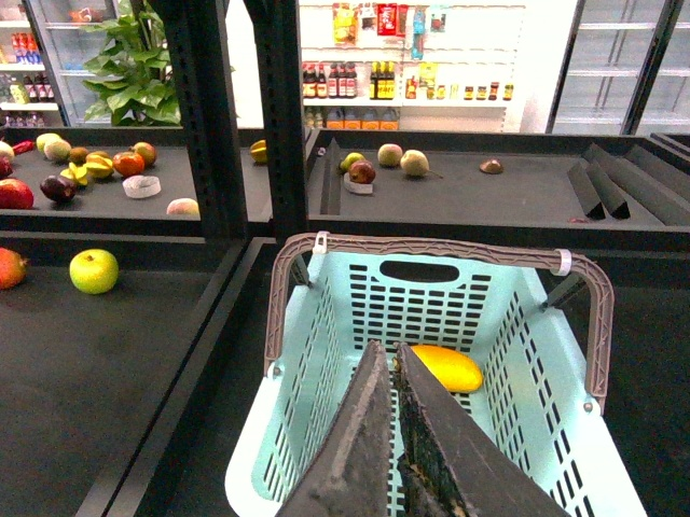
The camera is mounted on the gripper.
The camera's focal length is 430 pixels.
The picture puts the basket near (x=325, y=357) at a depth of 0.559 m.
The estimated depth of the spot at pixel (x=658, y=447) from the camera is 0.533 m.
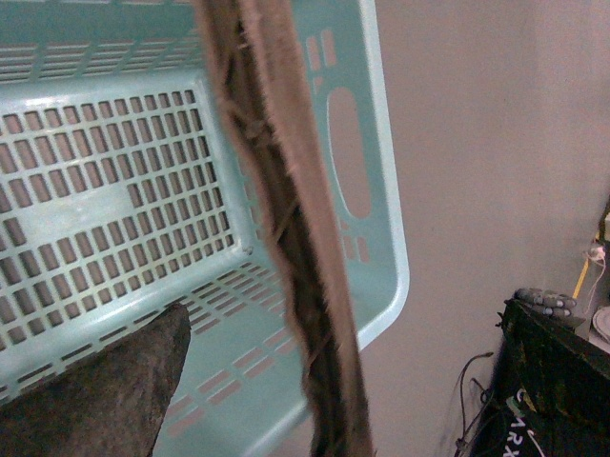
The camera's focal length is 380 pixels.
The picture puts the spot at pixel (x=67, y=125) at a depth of 0.306 m.
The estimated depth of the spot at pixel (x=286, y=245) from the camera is 0.082 m.
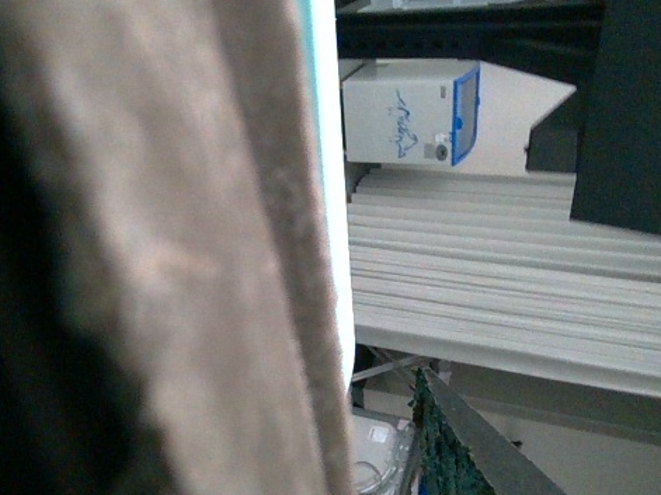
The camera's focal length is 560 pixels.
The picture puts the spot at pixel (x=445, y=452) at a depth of 0.083 m.
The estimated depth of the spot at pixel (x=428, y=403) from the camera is 0.091 m.
